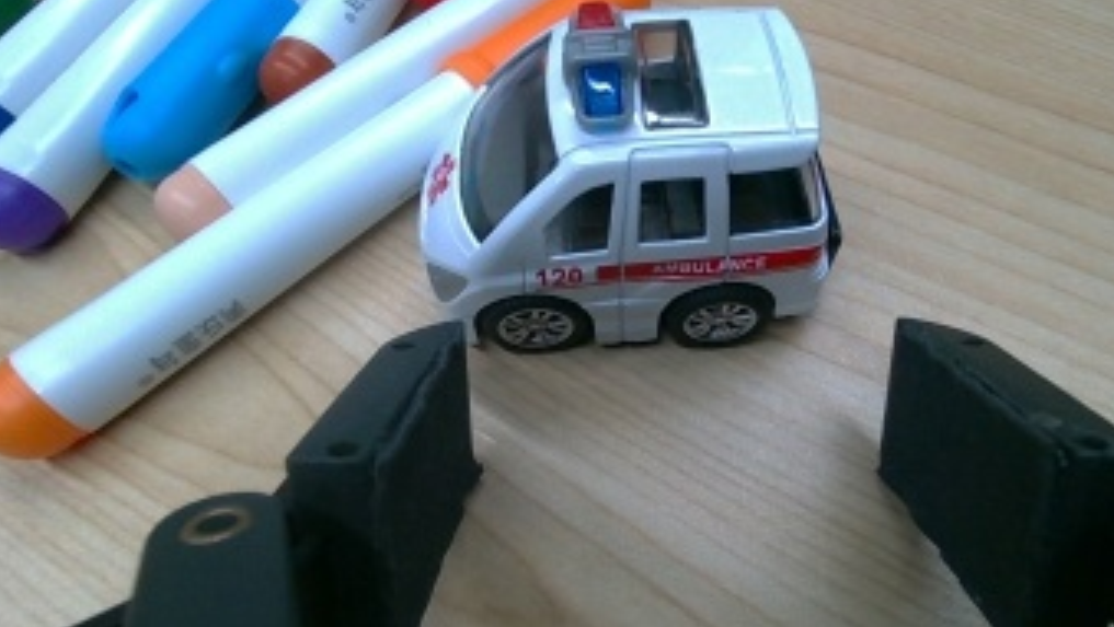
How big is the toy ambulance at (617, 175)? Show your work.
Actual size ≈ 5.8 cm
Edge pixels: (426, 182), (820, 168)
Size in the image = √((820 − 426)² + (182 − 168)²) = 394 px
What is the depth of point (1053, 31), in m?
0.16
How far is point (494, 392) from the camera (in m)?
0.12
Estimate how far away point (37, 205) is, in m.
0.13
